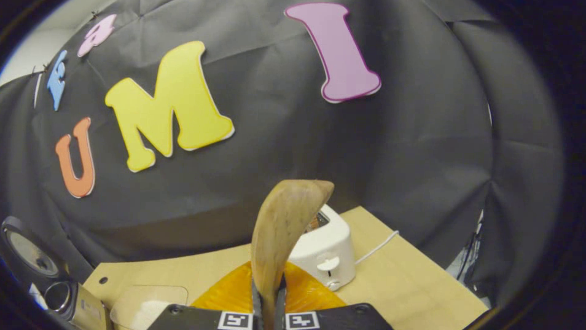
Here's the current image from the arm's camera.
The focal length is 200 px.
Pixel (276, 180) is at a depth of 48.2 cm.
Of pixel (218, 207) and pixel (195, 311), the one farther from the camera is pixel (218, 207).
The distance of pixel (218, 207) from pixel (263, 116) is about 28.4 cm.
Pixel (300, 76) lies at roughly 40.9 cm from the camera.
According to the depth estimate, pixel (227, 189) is 47.7 cm from the camera.
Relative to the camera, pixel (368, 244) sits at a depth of 42.6 cm.
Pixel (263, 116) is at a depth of 43.1 cm.
